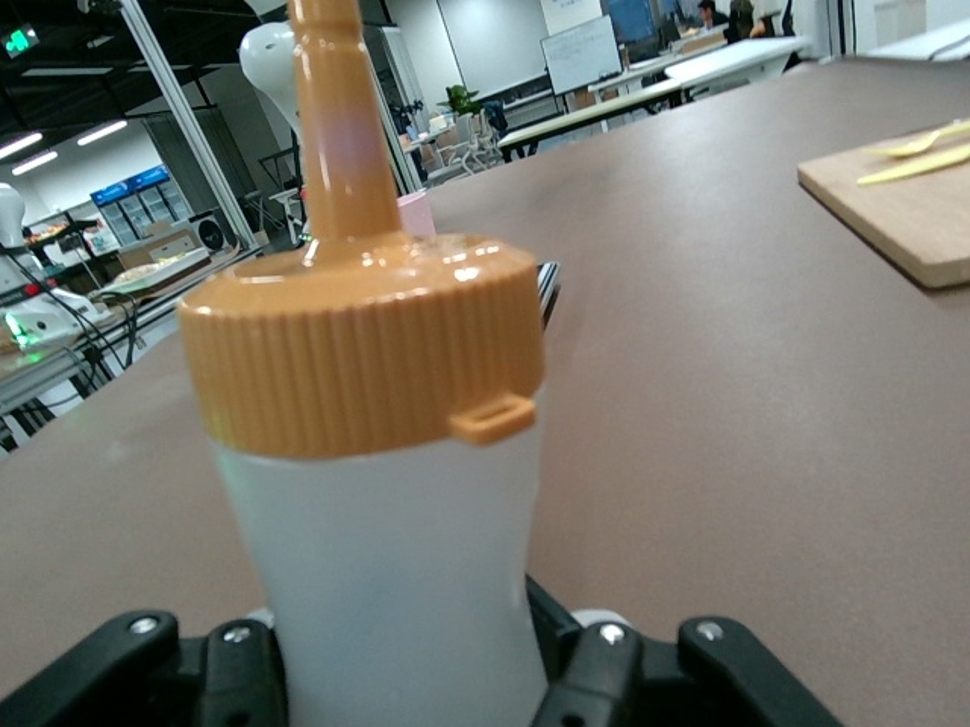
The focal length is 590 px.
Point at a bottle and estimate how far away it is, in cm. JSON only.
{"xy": [366, 367], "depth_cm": 8.5}
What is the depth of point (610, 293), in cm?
49.7
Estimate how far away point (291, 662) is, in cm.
10.6
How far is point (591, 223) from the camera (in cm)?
73.0
